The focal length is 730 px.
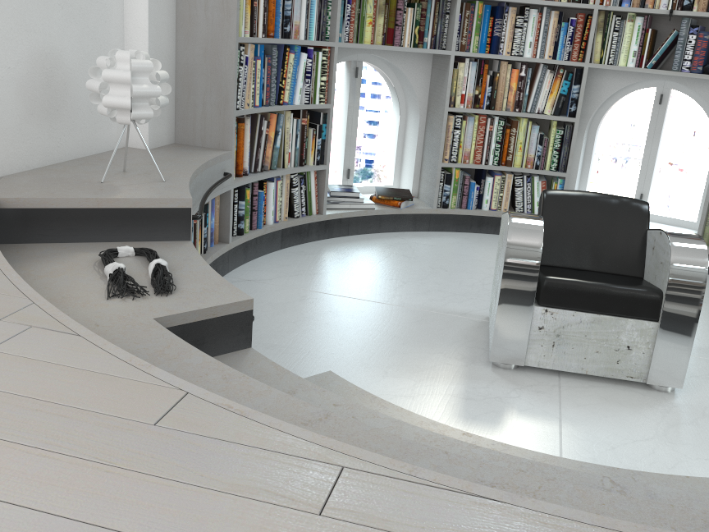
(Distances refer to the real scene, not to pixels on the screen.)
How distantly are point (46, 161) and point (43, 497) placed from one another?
2.41 meters

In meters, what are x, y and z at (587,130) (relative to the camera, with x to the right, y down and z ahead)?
(1.76, -1.02, 5.46)

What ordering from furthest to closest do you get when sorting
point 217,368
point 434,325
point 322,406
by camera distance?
point 434,325
point 322,406
point 217,368

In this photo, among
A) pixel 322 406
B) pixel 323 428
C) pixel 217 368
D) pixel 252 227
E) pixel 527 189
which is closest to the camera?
pixel 323 428

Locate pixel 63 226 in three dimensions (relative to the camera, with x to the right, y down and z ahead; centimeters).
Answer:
(-108, -15, 271)

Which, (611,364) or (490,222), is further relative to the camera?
(490,222)

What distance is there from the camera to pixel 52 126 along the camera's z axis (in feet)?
10.4

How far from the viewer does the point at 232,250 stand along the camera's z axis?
4114 mm

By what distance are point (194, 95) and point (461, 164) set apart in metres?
2.11

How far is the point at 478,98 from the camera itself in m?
5.08

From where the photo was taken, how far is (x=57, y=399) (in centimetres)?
133

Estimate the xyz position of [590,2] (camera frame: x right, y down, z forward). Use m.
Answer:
(1.60, -1.78, 4.86)

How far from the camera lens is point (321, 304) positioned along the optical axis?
12.3ft

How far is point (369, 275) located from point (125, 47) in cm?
180

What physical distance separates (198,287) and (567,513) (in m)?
1.56

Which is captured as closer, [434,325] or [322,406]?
[322,406]

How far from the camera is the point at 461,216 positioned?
533cm

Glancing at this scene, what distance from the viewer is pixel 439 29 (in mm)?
4922

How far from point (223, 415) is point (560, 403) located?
197 cm

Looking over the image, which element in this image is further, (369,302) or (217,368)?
(369,302)

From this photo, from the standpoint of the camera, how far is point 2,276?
1890mm

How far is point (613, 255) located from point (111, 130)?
8.22 feet

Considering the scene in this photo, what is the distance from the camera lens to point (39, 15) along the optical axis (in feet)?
9.76
